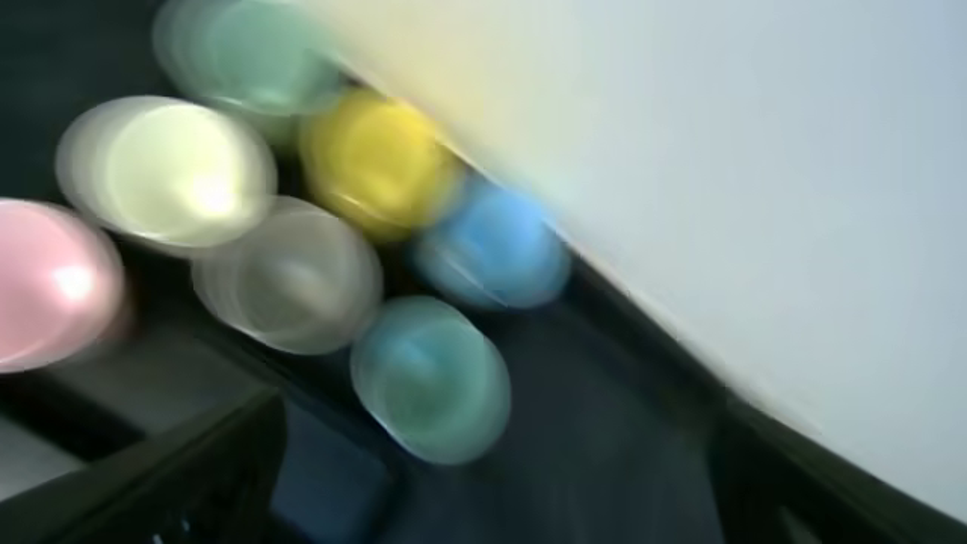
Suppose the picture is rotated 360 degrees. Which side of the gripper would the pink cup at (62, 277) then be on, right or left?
Left.
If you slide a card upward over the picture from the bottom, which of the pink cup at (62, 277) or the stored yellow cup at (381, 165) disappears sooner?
The pink cup.
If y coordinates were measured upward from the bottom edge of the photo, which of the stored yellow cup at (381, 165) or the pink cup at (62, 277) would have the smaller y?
The pink cup.
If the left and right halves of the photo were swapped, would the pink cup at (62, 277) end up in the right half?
Yes.
